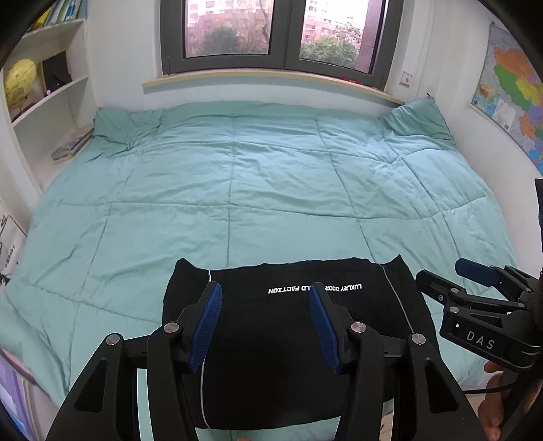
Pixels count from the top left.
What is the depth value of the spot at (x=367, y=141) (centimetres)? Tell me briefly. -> Roughly 87.1 cm.
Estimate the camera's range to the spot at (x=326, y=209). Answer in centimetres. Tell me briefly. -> Depth: 61.5 cm.
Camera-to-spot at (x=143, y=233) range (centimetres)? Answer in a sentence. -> It's about 50.8 cm away.
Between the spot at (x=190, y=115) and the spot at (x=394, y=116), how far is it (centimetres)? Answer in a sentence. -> The distance is about 105.1 cm.
